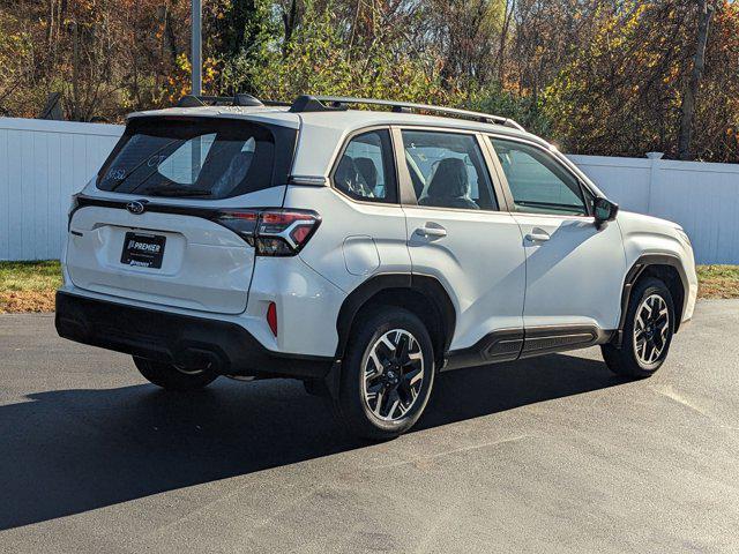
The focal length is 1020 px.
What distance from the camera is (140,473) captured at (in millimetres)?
5125

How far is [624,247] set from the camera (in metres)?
7.40

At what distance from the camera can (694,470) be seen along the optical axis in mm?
5660

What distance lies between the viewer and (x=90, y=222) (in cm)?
580

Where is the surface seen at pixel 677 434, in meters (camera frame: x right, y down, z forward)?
(1.92, 0.99, 6.40)

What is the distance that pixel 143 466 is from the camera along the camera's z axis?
5242 mm

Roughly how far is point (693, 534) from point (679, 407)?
8.51 feet

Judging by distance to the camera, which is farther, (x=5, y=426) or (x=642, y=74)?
(x=642, y=74)

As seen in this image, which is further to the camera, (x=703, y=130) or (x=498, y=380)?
(x=703, y=130)

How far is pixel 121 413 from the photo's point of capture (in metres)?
6.27

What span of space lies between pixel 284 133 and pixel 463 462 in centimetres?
203

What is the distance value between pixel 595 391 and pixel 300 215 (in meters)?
3.27

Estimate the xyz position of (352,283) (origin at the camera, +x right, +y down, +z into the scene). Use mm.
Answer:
(-89, 34, 5457)

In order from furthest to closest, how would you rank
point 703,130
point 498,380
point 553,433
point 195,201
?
point 703,130 > point 498,380 > point 553,433 > point 195,201

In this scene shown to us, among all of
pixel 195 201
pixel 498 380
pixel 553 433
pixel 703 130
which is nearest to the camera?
pixel 195 201

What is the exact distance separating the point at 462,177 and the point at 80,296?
2399 mm

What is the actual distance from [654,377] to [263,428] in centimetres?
351

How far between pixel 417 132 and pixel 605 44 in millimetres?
17922

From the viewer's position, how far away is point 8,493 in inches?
187

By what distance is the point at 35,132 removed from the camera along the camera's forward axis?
1402 centimetres

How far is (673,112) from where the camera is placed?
72.6ft

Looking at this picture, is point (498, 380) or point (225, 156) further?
point (498, 380)

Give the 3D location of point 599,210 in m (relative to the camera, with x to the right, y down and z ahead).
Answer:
(1.62, -0.47, 7.19)
